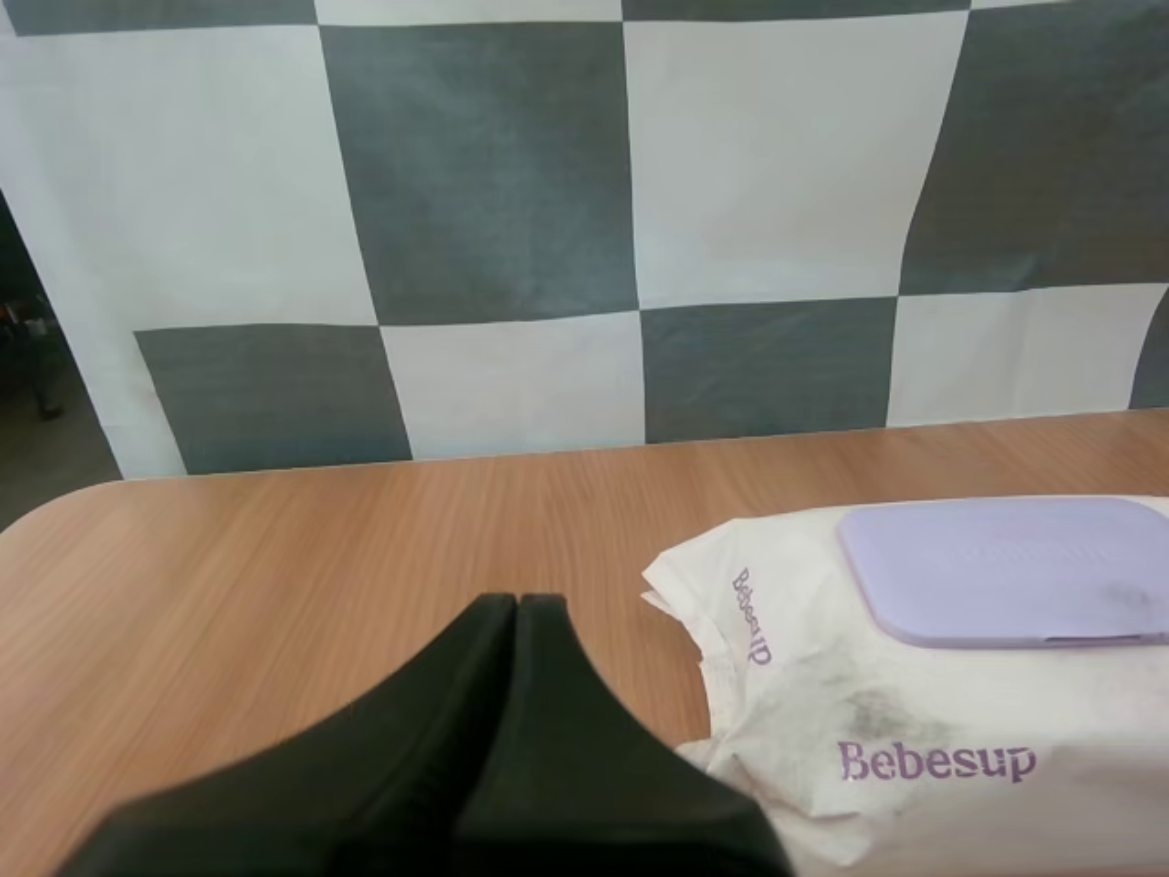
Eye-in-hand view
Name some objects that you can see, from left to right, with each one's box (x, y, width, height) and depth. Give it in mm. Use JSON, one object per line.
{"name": "black and white checkered sheet", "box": [0, 0, 1169, 477], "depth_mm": 394}
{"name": "white wet wipes pack", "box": [645, 508, 524, 369], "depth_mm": 195}

